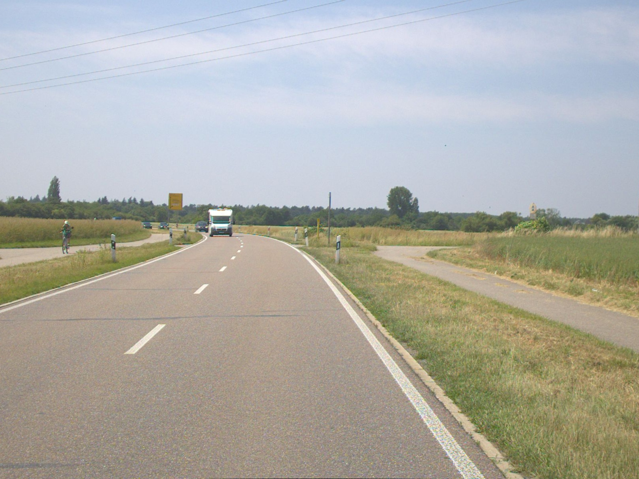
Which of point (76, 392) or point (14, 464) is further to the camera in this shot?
point (76, 392)

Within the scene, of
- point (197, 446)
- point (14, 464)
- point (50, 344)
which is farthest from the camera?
point (50, 344)

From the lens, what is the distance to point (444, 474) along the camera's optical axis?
8055 mm

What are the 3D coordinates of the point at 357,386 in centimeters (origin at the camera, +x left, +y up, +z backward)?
(-34, -130, -1218)

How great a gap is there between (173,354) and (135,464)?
664 centimetres

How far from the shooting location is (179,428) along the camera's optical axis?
973cm

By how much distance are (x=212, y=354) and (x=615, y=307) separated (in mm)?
14901

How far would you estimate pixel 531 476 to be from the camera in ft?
26.7

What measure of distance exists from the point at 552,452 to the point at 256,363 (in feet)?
19.6

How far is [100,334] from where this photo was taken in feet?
56.8

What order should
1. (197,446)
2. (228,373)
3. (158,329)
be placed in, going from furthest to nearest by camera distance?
1. (158,329)
2. (228,373)
3. (197,446)

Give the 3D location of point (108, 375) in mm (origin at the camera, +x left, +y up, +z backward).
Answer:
(2008, -1286, -13000)

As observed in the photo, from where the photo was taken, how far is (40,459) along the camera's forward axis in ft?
28.3

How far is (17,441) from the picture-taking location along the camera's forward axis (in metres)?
9.21

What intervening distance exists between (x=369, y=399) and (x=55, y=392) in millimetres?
2704

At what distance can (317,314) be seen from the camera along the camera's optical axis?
2097 centimetres

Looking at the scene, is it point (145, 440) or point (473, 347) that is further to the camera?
point (473, 347)

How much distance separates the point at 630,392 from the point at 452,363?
264 cm

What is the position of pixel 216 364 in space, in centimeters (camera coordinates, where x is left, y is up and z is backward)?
(106, -128, -1404)

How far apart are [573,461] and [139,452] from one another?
2.75 meters

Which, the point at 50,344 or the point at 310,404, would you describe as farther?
the point at 50,344

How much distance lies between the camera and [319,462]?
8.41m

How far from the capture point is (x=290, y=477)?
26.4 feet
